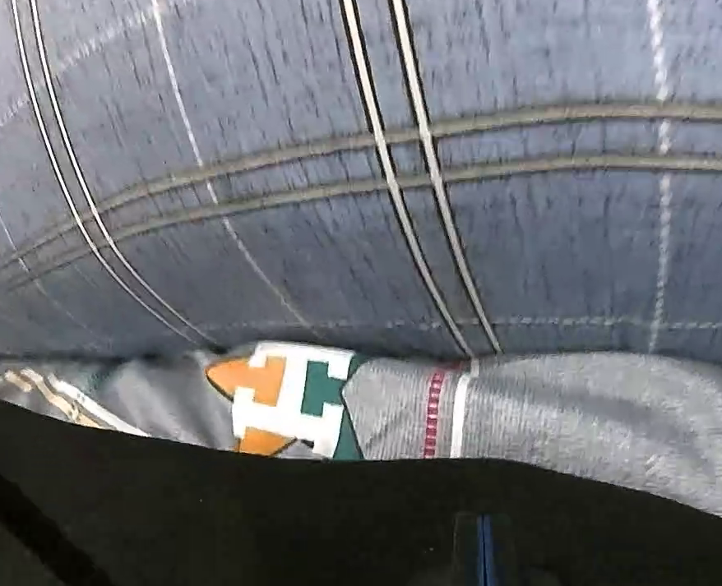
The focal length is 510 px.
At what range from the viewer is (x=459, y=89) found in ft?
0.486

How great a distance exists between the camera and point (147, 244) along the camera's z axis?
23.2 cm

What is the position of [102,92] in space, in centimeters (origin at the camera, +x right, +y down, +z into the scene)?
(-11.5, -9.1, 18.8)

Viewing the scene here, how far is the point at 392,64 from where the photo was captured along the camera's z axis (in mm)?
151

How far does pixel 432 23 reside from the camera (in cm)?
13.9

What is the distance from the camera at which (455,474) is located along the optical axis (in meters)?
0.156

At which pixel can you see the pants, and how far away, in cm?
[233, 528], 15.8 cm

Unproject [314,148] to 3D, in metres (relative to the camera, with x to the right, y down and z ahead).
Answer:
(-0.018, -0.052, 0.177)

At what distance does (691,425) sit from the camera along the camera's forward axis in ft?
0.506

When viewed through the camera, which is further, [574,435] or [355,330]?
[355,330]

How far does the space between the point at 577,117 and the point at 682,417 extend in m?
0.117

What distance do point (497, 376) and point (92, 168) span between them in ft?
0.688

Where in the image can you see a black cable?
(17, 508)

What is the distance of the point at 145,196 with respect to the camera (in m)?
0.214

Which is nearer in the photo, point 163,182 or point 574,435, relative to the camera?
point 574,435

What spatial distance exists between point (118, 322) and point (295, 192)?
0.536ft

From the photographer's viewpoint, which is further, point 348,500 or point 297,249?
point 297,249

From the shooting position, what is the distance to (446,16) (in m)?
0.136

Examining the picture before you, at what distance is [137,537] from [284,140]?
155mm
